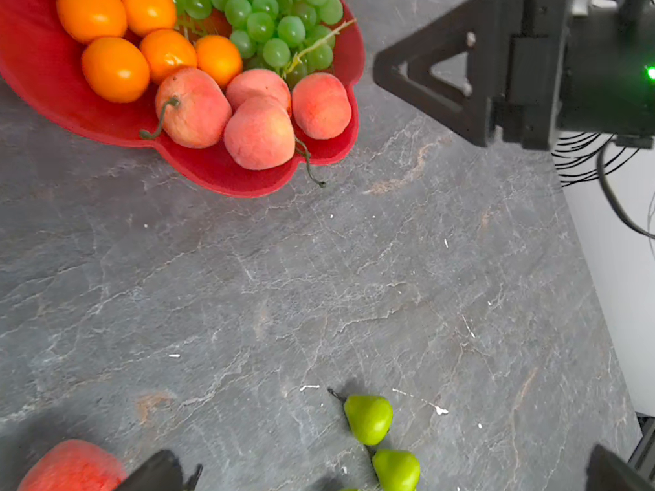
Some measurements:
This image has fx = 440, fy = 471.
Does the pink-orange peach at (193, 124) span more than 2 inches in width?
Nope
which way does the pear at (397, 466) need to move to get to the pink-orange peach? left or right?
Left
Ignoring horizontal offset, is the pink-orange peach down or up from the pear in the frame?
Up
